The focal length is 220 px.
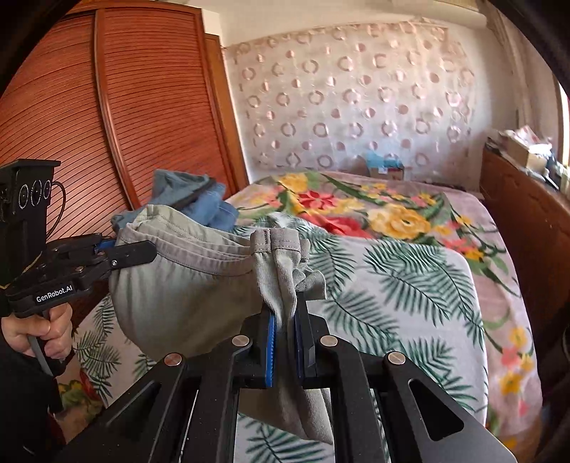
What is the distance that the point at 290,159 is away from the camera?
210.4 cm

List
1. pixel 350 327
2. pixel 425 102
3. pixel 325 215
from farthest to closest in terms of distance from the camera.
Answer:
pixel 425 102 > pixel 325 215 > pixel 350 327

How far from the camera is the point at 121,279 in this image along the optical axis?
0.14 metres

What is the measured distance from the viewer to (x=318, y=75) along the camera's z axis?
4.902 feet

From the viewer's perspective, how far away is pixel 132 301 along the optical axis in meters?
0.13

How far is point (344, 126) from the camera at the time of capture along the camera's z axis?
1.71 meters

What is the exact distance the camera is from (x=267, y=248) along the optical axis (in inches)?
4.63

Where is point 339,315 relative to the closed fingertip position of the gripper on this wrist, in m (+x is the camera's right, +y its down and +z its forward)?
(0.077, 0.063, 0.159)

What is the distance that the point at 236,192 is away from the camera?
1433 mm

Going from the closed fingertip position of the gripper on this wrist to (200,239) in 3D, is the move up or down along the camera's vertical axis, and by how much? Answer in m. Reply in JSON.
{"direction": "up", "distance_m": 0.040}

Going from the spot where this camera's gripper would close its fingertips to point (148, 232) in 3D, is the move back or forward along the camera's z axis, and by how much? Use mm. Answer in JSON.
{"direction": "forward", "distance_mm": 30}

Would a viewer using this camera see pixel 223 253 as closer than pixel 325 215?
Yes

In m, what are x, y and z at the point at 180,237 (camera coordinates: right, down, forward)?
(-0.082, -0.005, 0.162)

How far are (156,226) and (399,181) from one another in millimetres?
1412

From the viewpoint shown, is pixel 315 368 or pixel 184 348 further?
pixel 184 348

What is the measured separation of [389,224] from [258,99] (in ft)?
5.81

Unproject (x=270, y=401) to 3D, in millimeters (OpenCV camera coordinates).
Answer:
(-6, 78, 88)

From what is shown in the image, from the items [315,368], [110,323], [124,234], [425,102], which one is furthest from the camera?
[425,102]

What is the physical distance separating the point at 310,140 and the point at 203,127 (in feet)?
3.76

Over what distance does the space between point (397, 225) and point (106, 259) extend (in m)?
0.98

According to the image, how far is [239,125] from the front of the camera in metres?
2.06

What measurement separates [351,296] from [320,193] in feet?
3.25

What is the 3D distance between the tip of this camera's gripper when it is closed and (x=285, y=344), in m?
0.04

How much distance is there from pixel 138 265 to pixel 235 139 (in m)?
2.27

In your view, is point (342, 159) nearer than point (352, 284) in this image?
No

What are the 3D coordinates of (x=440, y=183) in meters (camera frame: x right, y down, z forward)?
(1.414, -0.542, 1.549)

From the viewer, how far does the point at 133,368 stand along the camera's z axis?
0.24 m
